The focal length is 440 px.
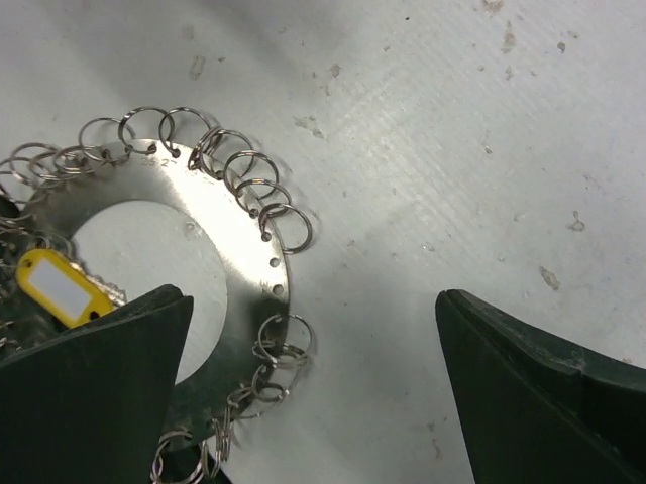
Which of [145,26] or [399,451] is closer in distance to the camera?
[399,451]

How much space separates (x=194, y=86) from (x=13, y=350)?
150mm

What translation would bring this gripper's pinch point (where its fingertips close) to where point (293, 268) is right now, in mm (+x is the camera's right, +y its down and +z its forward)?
(-9, -7, 38)

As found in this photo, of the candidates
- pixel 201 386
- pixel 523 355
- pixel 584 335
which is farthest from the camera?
pixel 201 386

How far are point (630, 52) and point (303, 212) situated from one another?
0.144 metres

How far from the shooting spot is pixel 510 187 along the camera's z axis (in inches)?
6.91

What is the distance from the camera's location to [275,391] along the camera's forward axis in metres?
0.186

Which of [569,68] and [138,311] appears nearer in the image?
[138,311]

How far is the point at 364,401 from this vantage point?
18.1cm

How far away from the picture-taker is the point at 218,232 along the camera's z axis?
0.629 ft

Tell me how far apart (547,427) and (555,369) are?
1.1cm

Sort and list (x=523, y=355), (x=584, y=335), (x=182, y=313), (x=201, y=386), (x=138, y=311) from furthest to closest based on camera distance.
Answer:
(x=201, y=386), (x=584, y=335), (x=182, y=313), (x=138, y=311), (x=523, y=355)

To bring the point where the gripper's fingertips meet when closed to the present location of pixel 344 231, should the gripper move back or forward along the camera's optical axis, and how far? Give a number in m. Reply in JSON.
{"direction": "forward", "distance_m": 0.035}

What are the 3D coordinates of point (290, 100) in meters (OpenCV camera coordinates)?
(-0.014, -0.061, 0.189)

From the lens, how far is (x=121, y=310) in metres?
0.116

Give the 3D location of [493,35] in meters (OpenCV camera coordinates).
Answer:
(0.069, -0.084, 0.178)

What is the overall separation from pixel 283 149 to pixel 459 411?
123mm

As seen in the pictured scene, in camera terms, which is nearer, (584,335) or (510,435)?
(510,435)

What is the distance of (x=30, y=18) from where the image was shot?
20.9cm

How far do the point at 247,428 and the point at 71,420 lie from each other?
0.120m

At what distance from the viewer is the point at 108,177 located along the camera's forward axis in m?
0.200

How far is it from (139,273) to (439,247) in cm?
13.2

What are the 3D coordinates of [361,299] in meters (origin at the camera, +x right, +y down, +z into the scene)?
(0.016, 0.024, 0.182)

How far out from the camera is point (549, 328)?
0.563ft

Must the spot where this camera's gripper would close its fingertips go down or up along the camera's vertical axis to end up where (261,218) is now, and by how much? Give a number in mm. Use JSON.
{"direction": "up", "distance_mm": 28}

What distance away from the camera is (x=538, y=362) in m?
0.081

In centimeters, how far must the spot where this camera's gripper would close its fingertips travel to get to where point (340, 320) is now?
3.9
